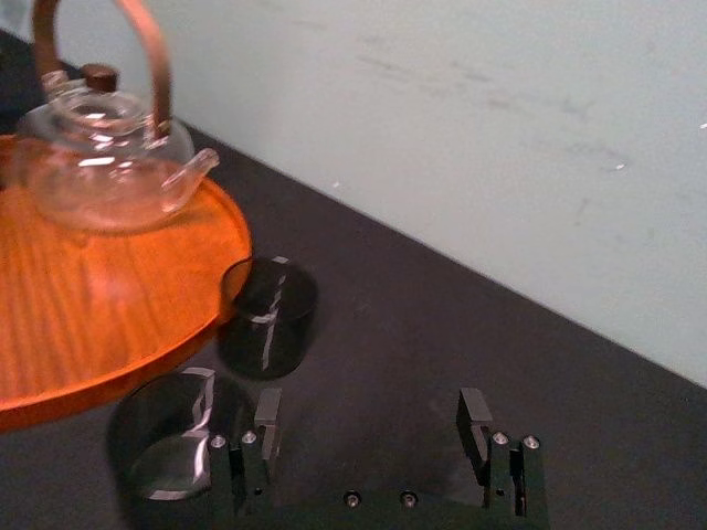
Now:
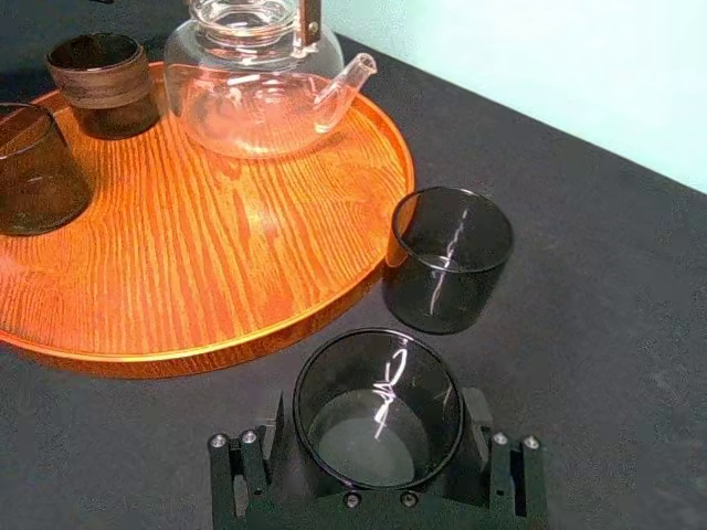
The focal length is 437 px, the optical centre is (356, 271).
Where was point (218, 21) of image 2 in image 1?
[74, 110]
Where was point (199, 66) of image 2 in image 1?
[52, 146]
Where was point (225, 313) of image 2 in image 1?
[60, 367]
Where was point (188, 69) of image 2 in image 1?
[40, 147]
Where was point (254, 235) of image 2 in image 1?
[98, 298]
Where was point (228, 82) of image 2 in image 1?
[81, 162]
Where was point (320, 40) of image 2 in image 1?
[171, 135]
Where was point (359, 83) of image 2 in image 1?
[204, 171]
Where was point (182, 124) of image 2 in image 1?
[30, 195]
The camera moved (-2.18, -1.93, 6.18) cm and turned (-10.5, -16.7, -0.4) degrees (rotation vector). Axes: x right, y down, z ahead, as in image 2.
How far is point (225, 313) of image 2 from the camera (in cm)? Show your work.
Match in image 1: (60, 367)
Lens distortion: small
Without the rotation = (60, 367) rotated by (10.5, 16.7, 0.4) degrees = (223, 277)
Parallax in y = 277 − 313 = -36 px
Pixels from centre = 277 − 271 = 6 px
Depth = (focal length × move down − pixels from centre × move ahead) ÷ parallax = (437 × (-1.93) − 6 × 6.18) ÷ (-36) = (-843.41 − 37.08) ÷ (-36) = -880.49 ÷ (-36) = 24.5 cm
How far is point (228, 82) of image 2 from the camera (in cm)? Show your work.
Match in image 1: (81, 162)
Lens distortion: small
Without the rotation = (81, 162) rotated by (10.5, 16.7, 0.4) degrees = (225, 90)
Parallax in y = 90 − 82 = 8 px, too small to triangulate
Depth by eye ≈ 30.2 cm
